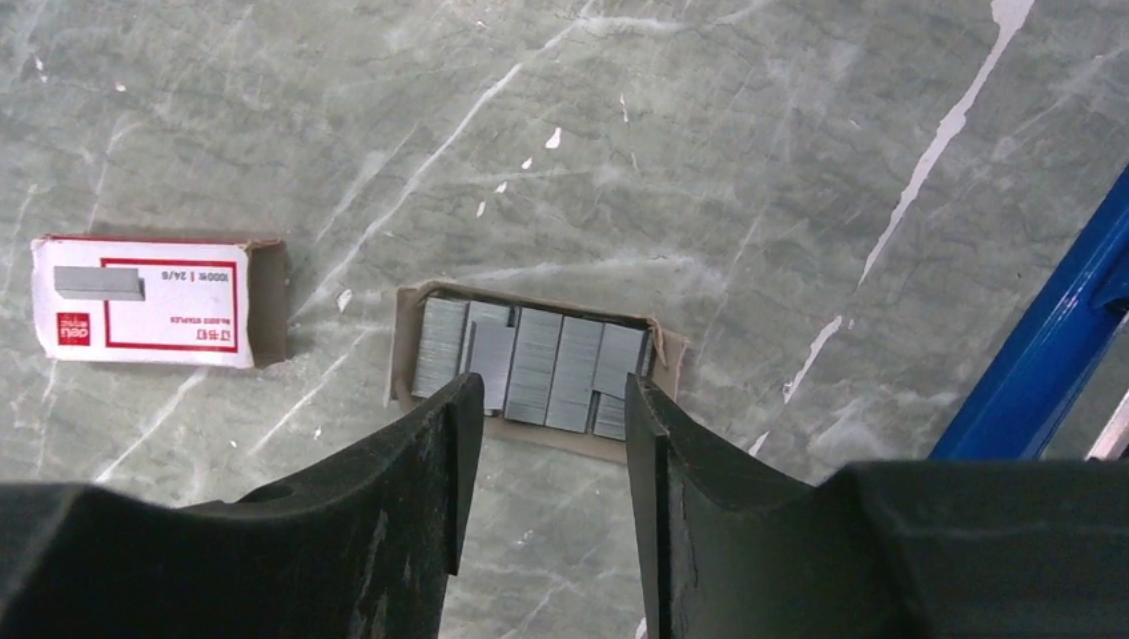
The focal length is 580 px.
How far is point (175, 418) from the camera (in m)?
0.191
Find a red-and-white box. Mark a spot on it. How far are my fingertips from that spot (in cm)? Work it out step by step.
Where the fingertips would meet: pixel (552, 389), depth ≈ 14.9 cm
Red-and-white box: pixel (189, 306), depth ≈ 16.9 cm
Forward = object depth − fingertip depth = 16.9 − 14.9 = 2.0 cm
Right of the fingertips ≈ -10.8 cm
Down from the fingertips ≈ -2.2 cm
Distance = √(forward² + right² + down²) = √(2.0² + (-10.8)² + (-2.2)²) = 11.2 cm
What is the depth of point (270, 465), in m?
0.191
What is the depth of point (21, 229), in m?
0.186
